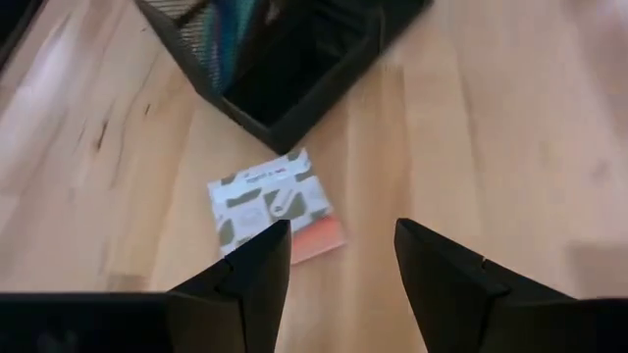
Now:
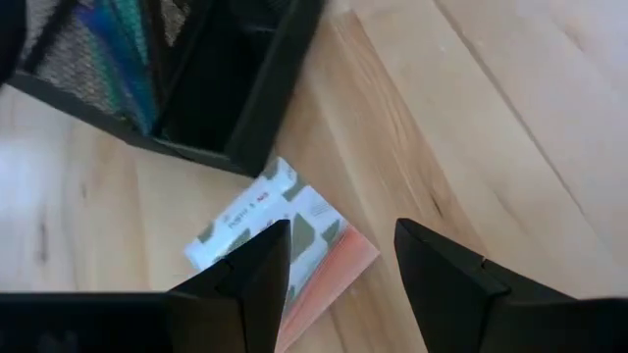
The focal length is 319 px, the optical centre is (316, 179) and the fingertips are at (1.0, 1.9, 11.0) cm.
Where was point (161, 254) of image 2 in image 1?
[188, 180]
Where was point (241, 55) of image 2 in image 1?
[307, 62]
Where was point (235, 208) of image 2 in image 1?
[257, 170]
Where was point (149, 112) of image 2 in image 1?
[225, 76]
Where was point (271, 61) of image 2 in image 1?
[327, 79]
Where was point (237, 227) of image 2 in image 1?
[252, 184]
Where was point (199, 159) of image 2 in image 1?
[245, 124]
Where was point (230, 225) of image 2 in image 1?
[247, 180]
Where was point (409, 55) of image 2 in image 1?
[426, 116]
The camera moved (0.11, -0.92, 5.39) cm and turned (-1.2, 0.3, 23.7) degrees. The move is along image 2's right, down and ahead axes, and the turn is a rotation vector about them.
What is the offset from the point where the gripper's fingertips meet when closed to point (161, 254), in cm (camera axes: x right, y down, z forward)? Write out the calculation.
Match in image 1: (188, 180)
Lens distortion: small
Corrected for the turn = (188, 180) rotated by (1.2, -0.3, -23.7) degrees = (196, 225)
Parallax in x = 196 - 161 = 35 px
Pixels from centre = 196 - 316 = -120 px
Depth = (focal length * move right - pixels from centre * move ahead) / parallax = (319 * 0.11 - (-120) * 5.39) / 35 = (35.09 - (-646.8)) / 35 = 681.89 / 35 = 19.5 cm
Right of the camera = (x - centre x) * depth / focal length = (161 - 316) * 19.5 / 319 = -9.5 cm
Down from the camera = (y - centre y) * depth / focal length = (254 - 179) * 19.5 / 319 = 4.6 cm
Offset = (right, down, depth) - fingertips = (-9.5, 4.6, 19.5) - (1.0, 1.9, 11.0) = (-10.5, 2.7, 8.5) cm
If I closed now, would that point be between the fingertips? no
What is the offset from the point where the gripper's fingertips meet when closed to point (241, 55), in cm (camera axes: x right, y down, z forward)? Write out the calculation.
Match in image 1: (307, 62)
Lens distortion: small
Corrected for the turn = (307, 62) rotated by (1.2, -0.3, -23.7) degrees = (257, 68)
Parallax in x = 257 - 241 = 16 px
Pixels from centre = 257 - 316 = -59 px
Depth = (focal length * move right - pixels from centre * move ahead) / parallax = (319 * 0.11 - (-59) * 5.39) / 16 = (35.09 - (-318.01)) / 16 = 353.1 / 16 = 22.1 cm
Right of the camera = (x - centre x) * depth / focal length = (241 - 316) * 22.1 / 319 = -5.2 cm
Down from the camera = (y - centre y) * depth / focal length = (55 - 179) * 22.1 / 319 = -8.6 cm
Offset = (right, down, depth) - fingertips = (-5.2, -8.6, 22.1) - (1.0, 1.9, 11.0) = (-6.2, -10.5, 11.1) cm
If I closed now, would that point be between the fingertips? no
